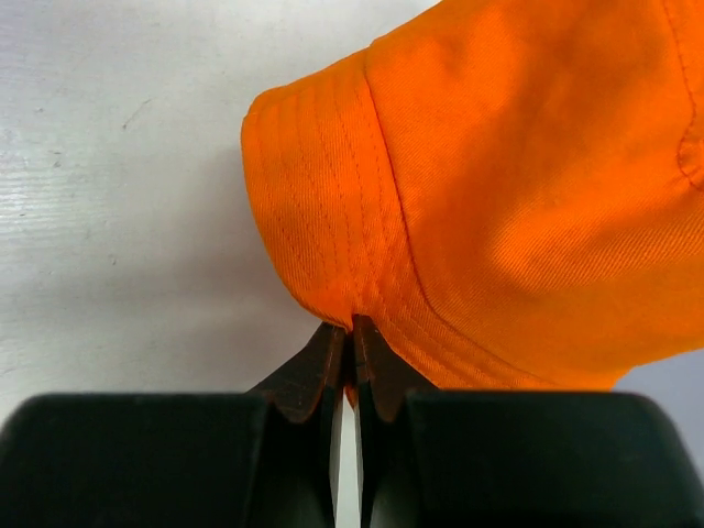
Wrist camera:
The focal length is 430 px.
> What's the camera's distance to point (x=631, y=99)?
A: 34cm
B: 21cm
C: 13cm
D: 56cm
C
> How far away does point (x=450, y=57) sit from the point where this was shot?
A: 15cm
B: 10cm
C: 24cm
A
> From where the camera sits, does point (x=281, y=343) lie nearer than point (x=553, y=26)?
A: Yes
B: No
B
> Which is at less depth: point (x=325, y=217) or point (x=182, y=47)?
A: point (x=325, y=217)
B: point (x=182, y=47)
A
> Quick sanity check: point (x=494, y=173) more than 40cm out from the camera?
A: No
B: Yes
A
